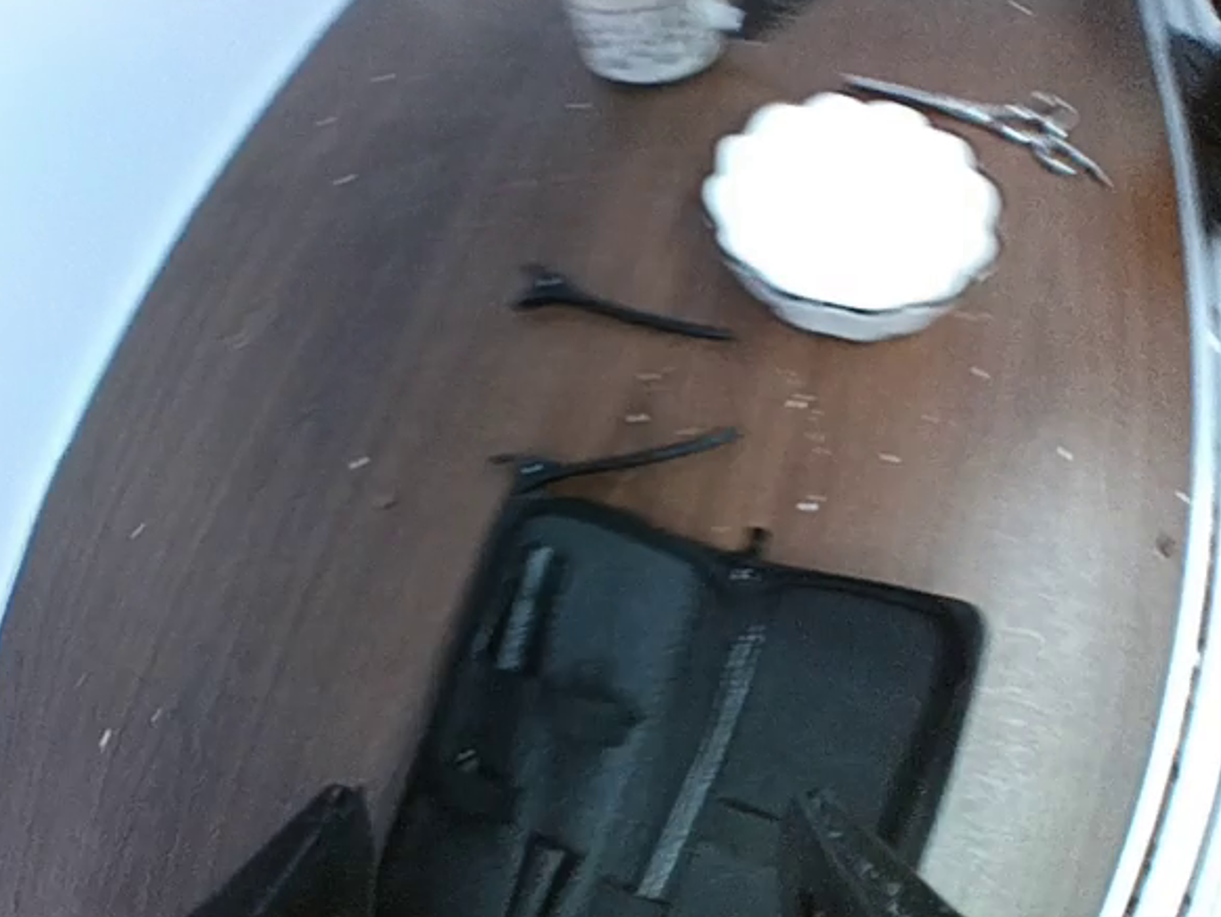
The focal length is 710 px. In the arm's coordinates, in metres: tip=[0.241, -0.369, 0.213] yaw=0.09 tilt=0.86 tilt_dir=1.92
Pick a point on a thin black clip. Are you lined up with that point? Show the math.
Thin black clip: pixel (548, 286)
Where the gripper would land if it went straight down: (707, 773)
Error right in the picture ≈ -0.071 m
Error up in the picture ≈ 0.243 m
Picture right, in the arm's axes = (cos(yaw), sin(yaw)) = (cos(0.09), sin(0.09)) = (0.996, 0.090)
Picture up, in the arm's axes = (-sin(yaw), cos(yaw)) = (-0.090, 0.996)
Move = error right * picture right + error up * picture up = -0.071 * (0.996, 0.090) + 0.243 * (-0.090, 0.996) = (-0.093, 0.236) m
Target = tip + move = (0.241, -0.369) + (-0.093, 0.236) = (0.148, -0.133) m
Length of the move = sqrt((-0.093)^2 + 0.236^2) = 0.254 m
Lined up (within 0.02 m)? 0.254 >= 0.02, so no
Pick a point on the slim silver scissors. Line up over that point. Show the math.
Slim silver scissors: pixel (1039, 122)
Where the gripper would land if it went straight down: (707, 773)
Error right in the picture ≈ 0.233 m
Error up in the picture ≈ 0.331 m
Picture right, in the arm's axes = (cos(yaw), sin(yaw)) = (cos(0.09), sin(0.09)) = (0.996, 0.090)
Picture up, in the arm's axes = (-sin(yaw), cos(yaw)) = (-0.090, 0.996)
Move = error right * picture right + error up * picture up = 0.233 * (0.996, 0.090) + 0.331 * (-0.090, 0.996) = (0.202, 0.351) m
Target = tip + move = (0.241, -0.369) + (0.202, 0.351) = (0.443, -0.018) m
Length of the move = sqrt(0.202^2 + 0.351^2) = 0.405 m
Lined up before moving (within 0.02 m)? 0.405 >= 0.02, so no
